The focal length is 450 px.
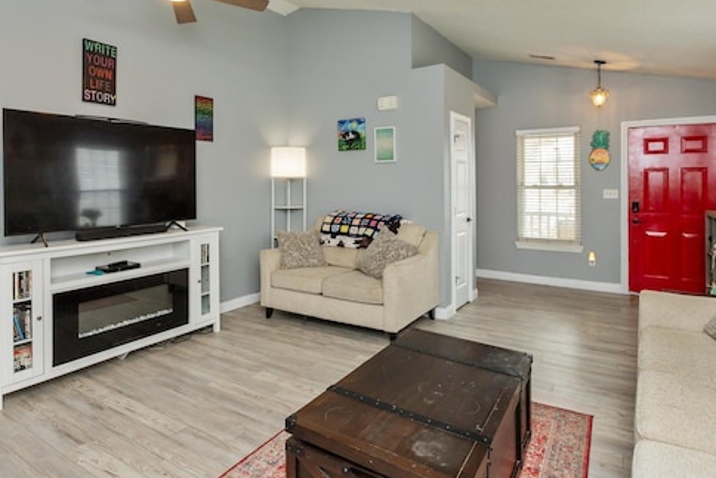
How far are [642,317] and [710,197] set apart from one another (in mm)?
2952

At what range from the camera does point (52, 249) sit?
2.82 m

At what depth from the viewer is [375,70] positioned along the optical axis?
181 inches

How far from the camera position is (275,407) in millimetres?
2689

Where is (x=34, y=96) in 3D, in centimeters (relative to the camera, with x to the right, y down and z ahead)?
(-224, -99, 306)

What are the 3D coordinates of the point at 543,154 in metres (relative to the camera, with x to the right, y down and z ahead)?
(2.34, -1.07, 5.68)

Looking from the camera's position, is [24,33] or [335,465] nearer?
[335,465]

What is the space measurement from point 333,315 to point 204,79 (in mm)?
2559

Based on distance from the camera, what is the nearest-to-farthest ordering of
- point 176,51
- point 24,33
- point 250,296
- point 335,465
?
point 335,465 → point 24,33 → point 176,51 → point 250,296

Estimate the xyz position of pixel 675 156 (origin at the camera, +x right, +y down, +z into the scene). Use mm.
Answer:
(3466, -916, 4948)

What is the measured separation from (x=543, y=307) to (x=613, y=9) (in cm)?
287

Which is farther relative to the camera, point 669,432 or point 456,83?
point 456,83

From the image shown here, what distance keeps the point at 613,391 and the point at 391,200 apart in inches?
99.4

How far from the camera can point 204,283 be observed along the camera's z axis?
13.0 ft

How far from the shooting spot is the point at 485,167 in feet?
20.0

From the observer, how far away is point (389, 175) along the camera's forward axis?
461cm

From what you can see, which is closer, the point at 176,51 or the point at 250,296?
the point at 176,51

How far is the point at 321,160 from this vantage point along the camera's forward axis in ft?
16.5

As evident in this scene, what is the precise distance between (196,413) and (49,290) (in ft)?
4.01

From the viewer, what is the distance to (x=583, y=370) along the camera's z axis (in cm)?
322

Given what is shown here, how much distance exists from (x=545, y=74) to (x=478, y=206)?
1860 millimetres

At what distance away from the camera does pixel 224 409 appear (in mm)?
2671

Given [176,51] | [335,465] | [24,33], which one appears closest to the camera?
[335,465]
